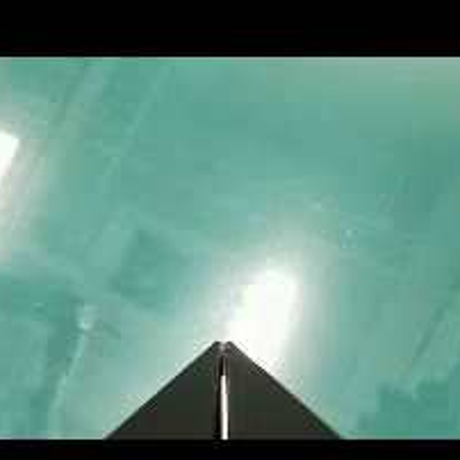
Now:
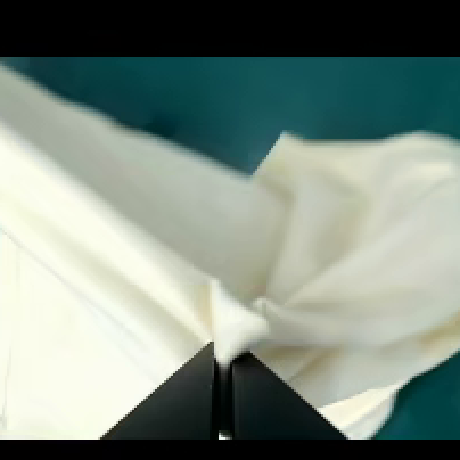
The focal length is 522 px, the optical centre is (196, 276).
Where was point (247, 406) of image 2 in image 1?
on the gripper
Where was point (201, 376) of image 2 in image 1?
on the gripper
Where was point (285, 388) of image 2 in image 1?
on the gripper
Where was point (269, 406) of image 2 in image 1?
on the gripper
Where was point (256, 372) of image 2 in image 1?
on the gripper
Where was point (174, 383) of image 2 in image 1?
on the gripper
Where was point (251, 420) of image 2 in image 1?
on the gripper
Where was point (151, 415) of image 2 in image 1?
on the gripper
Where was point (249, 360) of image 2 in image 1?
on the gripper
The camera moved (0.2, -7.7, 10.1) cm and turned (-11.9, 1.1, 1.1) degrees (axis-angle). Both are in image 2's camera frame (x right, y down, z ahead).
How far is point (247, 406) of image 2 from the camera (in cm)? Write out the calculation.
Same point in image 1: it moves with the camera, so can't triangulate
Depth: about 11.8 cm
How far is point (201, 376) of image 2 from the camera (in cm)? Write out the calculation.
Same point in image 1: it moves with the camera, so can't triangulate
Depth: about 13.6 cm
